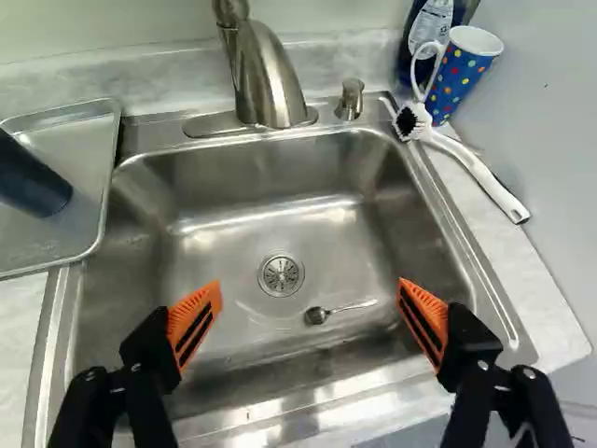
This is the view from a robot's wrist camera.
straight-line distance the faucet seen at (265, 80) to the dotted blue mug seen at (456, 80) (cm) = 35.8
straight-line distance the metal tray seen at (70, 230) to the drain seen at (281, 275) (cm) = 37.0
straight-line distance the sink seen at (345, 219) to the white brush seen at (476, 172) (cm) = 29.0
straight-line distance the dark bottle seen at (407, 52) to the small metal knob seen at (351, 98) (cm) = 14.9
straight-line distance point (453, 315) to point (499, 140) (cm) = 41.8
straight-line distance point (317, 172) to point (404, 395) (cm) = 42.8
